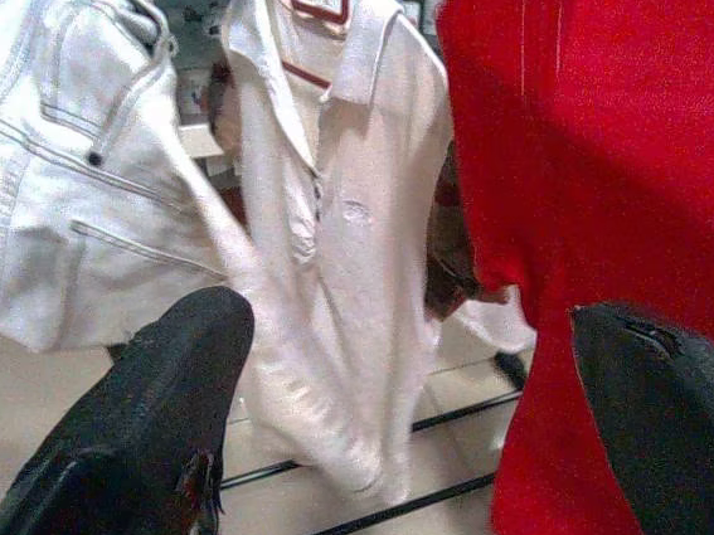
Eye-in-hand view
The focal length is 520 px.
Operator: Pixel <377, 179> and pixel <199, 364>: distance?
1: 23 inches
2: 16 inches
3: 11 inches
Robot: 2
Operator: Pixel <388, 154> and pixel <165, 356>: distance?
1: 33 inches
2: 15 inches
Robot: 2
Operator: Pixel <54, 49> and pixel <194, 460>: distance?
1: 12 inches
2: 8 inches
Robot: 1
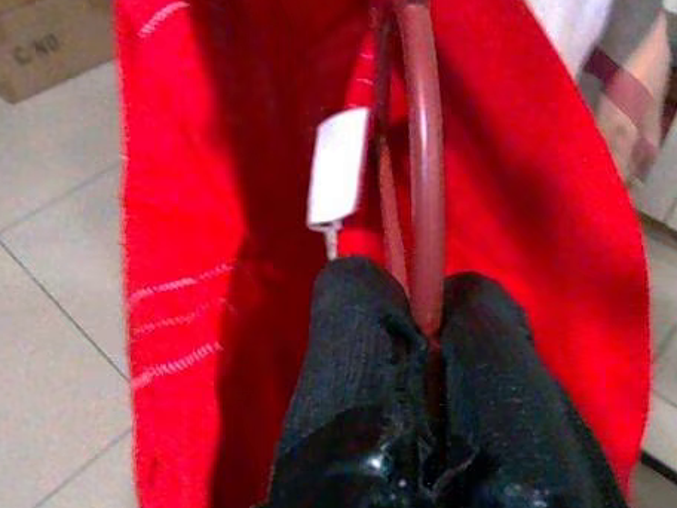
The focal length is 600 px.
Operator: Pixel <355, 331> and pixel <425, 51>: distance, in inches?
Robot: 2 inches
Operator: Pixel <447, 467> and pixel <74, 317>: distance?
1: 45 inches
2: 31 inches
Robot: 1
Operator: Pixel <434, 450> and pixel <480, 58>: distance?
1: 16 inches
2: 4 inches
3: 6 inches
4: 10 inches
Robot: 2
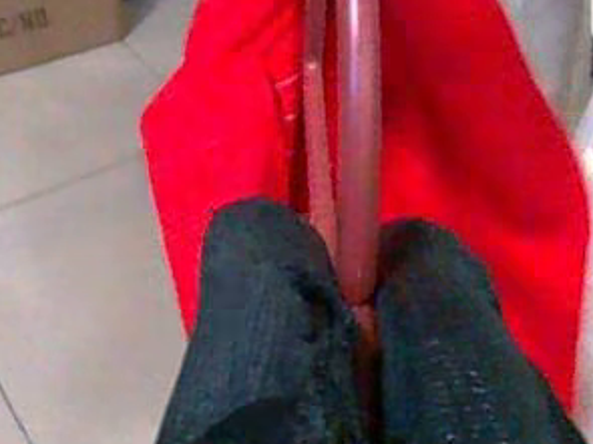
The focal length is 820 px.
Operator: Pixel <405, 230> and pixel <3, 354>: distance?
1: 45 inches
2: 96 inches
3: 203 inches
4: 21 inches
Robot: 1
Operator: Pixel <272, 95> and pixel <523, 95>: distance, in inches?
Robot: 2 inches
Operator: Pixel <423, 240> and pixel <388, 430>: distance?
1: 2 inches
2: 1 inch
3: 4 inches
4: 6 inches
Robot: 2
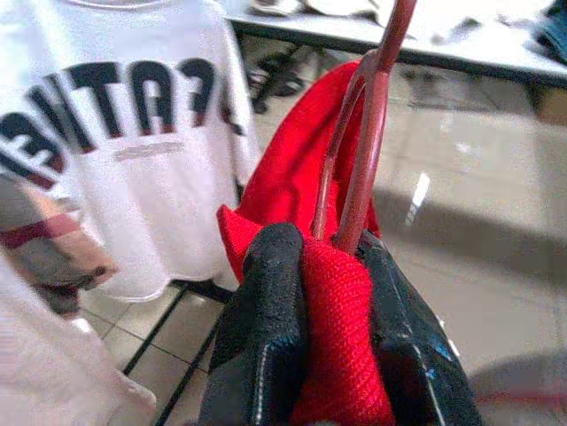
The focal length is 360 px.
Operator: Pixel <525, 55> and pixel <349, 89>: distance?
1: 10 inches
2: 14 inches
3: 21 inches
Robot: 3
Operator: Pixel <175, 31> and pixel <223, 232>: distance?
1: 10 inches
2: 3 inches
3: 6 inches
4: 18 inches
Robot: 4
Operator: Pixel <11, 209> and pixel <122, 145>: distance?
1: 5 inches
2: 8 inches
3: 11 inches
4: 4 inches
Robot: 3
